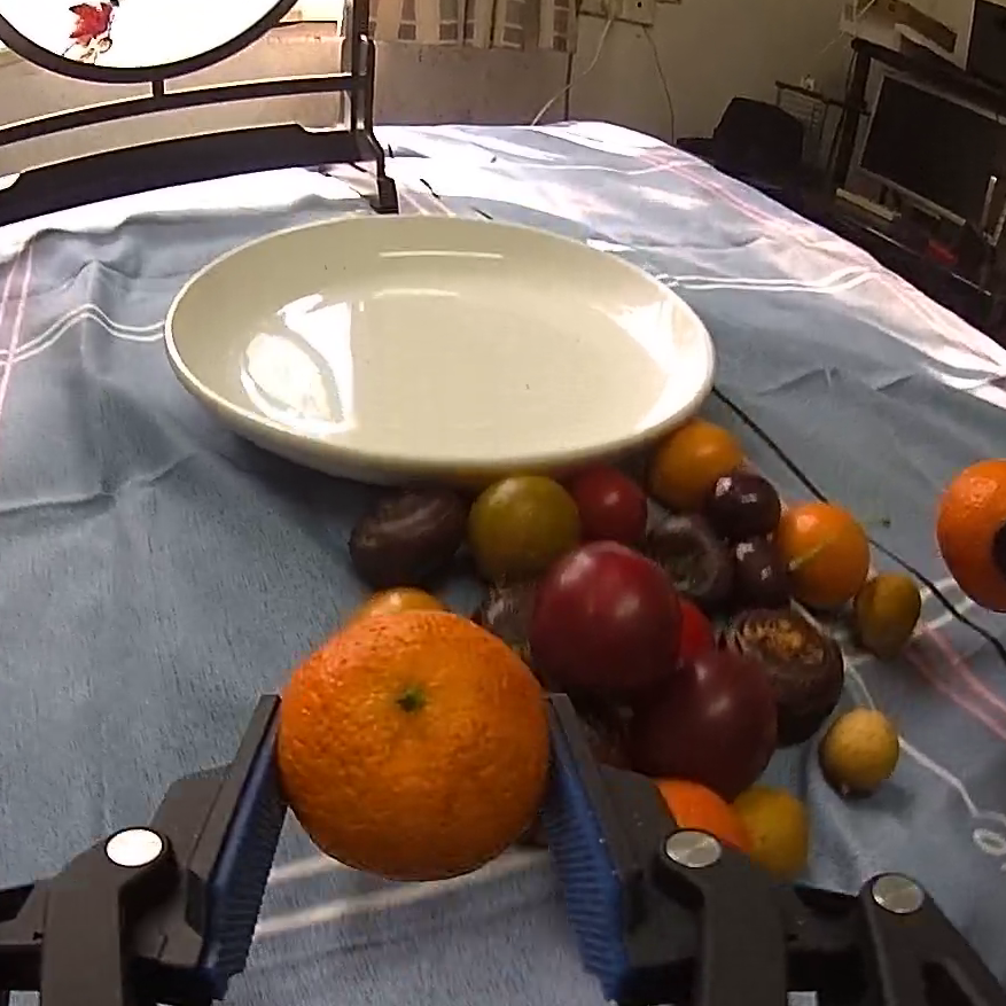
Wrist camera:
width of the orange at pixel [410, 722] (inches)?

1.6 in

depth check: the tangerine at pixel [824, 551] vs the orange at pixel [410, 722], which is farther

the tangerine

